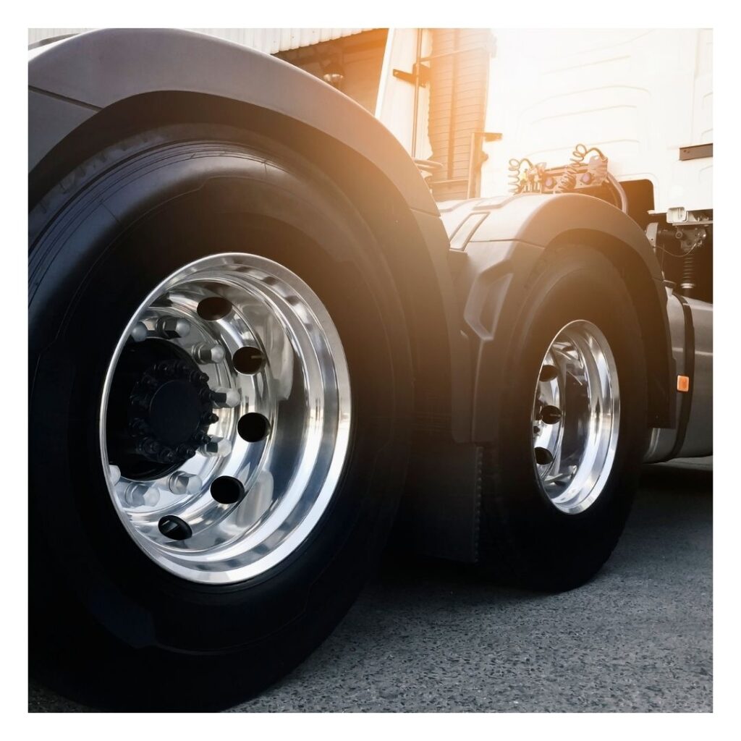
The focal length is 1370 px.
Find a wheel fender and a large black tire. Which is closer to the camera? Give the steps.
Wheel fender: at (283, 115), depth ≈ 253.4 cm
Large black tire: at (69, 357), depth ≈ 224.9 cm
Compare the depths: 224.9 < 253.4
Closer: large black tire
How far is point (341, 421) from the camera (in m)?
2.789
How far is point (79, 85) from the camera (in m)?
2.235
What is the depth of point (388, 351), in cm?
281.6
